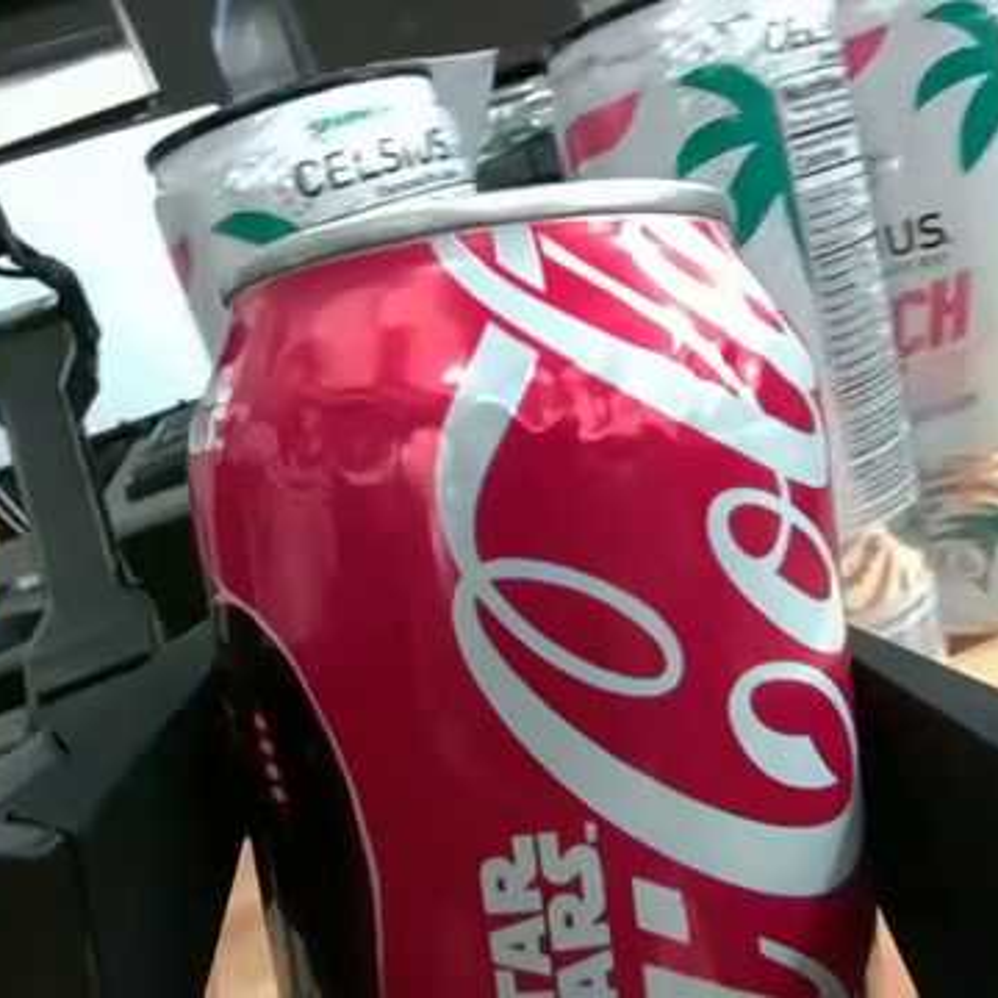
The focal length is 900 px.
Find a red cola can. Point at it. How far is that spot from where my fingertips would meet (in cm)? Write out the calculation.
Where the fingertips would meet: at (561, 651), depth ≈ 10.9 cm
Red cola can: at (536, 611), depth ≈ 7.0 cm
Ahead = object depth − fingertip depth = 7.0 − 10.9 = -3.9 cm
Right of the fingertips ≈ -0.6 cm
Down from the fingertips ≈ -1.0 cm
Total distance = √(ahead² + right² + down²) = √((-3.9)² + (-0.6)² + (-1.0)²) = 4.1 cm
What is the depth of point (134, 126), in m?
2.971
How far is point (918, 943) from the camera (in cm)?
8.3
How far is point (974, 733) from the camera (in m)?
0.075
